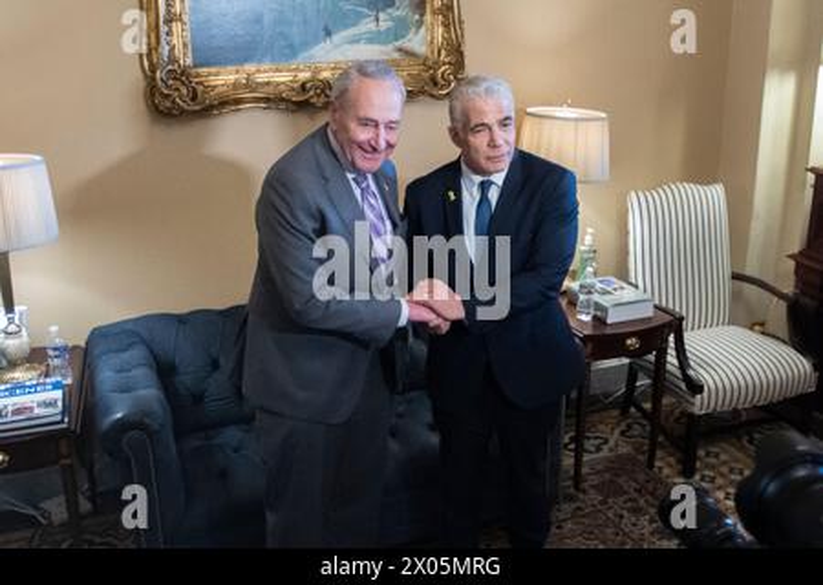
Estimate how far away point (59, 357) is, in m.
2.555
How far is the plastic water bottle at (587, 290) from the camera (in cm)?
294.1
